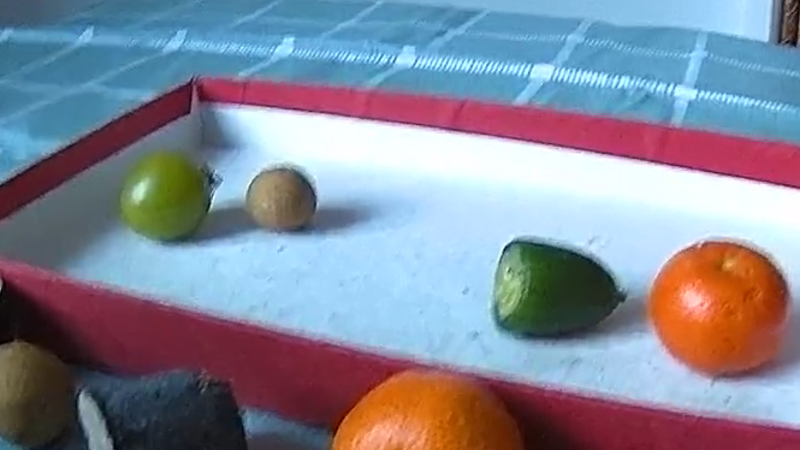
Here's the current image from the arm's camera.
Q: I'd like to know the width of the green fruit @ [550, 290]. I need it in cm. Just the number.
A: 2.8
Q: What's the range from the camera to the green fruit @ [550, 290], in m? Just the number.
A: 0.271
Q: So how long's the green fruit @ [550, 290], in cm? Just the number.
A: 4.1
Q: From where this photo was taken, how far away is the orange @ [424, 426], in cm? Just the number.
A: 18.6
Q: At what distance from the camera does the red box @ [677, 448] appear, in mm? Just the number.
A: 200
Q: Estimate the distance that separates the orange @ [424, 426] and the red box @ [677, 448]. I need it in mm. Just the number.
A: 61
